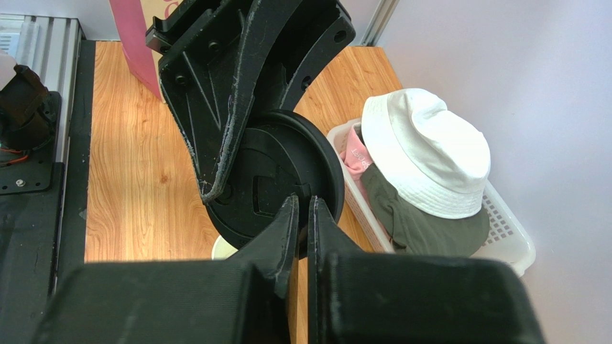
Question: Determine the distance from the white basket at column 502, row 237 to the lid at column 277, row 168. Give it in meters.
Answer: ~0.560 m.

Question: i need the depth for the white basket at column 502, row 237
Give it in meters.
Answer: ~0.554 m.

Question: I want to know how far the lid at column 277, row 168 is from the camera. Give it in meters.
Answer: ~0.157 m.

